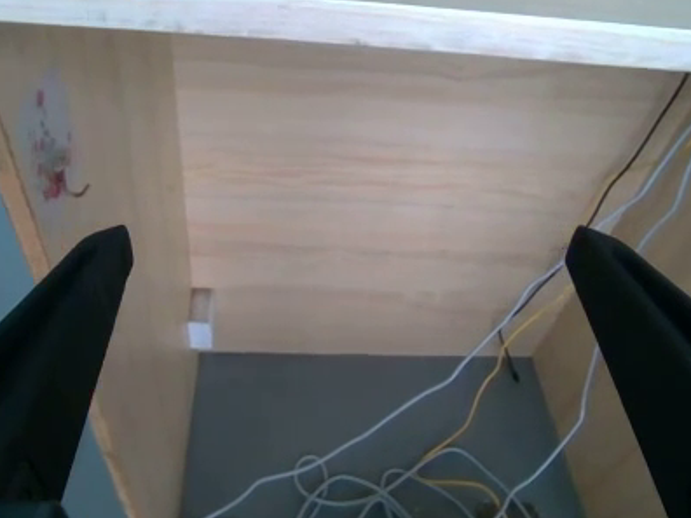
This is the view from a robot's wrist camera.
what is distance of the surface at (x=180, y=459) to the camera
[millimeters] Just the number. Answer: 998
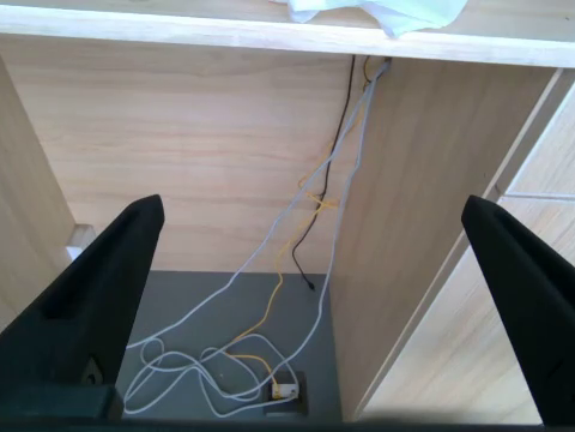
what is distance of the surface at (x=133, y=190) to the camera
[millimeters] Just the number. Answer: 1049
